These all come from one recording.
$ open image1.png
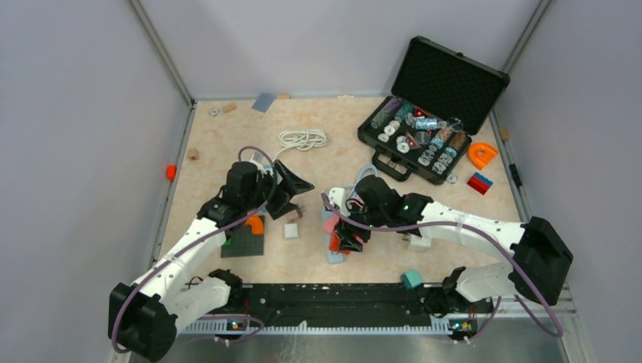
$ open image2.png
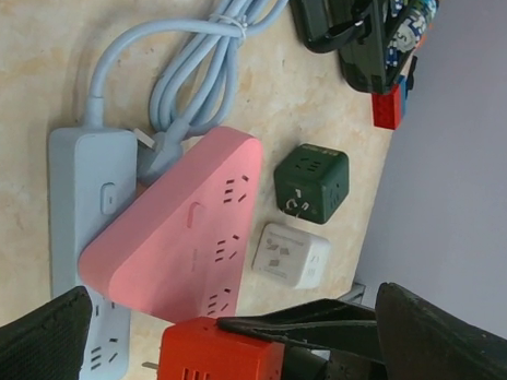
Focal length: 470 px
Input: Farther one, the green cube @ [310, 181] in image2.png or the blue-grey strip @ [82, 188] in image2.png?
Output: the green cube
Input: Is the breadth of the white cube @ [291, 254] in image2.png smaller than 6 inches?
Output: yes
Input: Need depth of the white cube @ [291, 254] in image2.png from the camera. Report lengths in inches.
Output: 18.5 inches
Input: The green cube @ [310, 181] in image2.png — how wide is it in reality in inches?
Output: 3.2 inches
